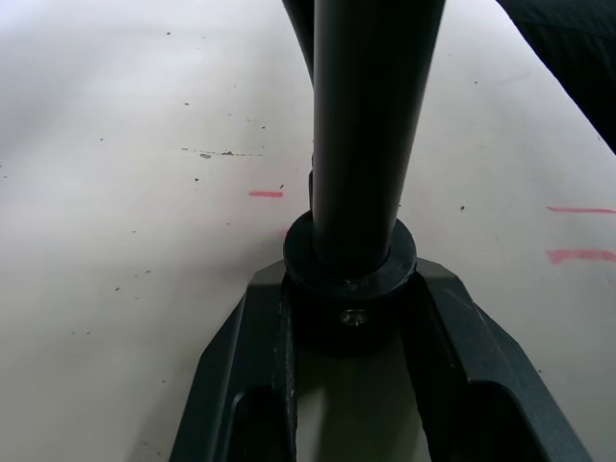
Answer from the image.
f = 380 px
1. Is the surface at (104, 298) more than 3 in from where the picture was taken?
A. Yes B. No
A
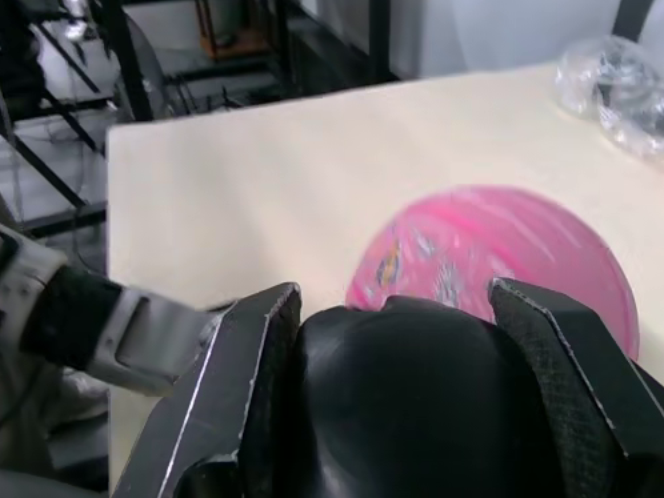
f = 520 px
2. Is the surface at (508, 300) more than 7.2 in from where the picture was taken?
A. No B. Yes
A
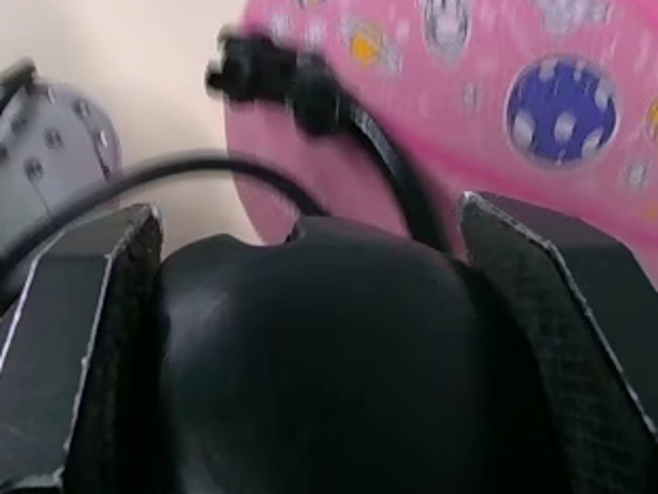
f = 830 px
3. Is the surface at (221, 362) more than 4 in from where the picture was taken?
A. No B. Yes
A
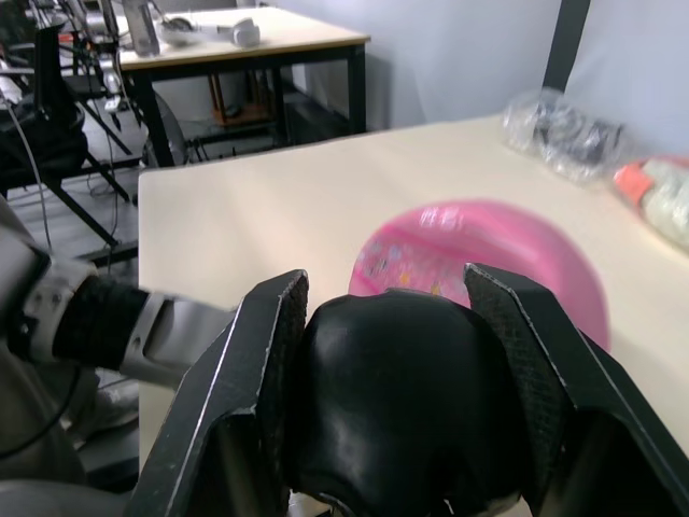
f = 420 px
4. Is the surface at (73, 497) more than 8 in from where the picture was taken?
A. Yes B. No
A
